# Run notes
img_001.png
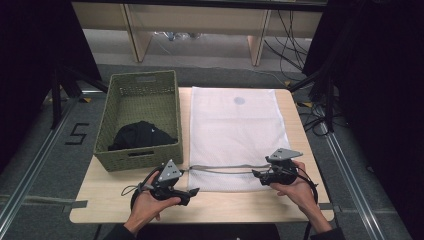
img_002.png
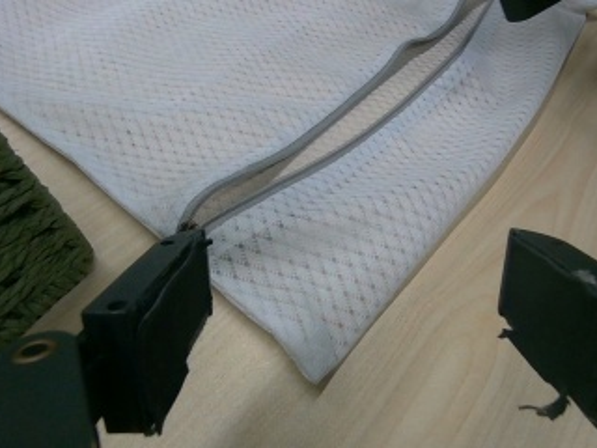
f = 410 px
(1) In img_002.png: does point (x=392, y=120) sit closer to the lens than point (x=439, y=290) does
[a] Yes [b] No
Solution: [b]
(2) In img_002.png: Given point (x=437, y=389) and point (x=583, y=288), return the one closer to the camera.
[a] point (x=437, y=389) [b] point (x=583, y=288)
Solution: [b]
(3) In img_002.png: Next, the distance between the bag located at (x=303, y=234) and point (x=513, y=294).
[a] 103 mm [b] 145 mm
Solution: [a]
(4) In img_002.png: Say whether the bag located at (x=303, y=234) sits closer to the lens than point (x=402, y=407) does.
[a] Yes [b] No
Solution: [b]
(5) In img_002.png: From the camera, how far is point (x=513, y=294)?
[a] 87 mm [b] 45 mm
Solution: [a]
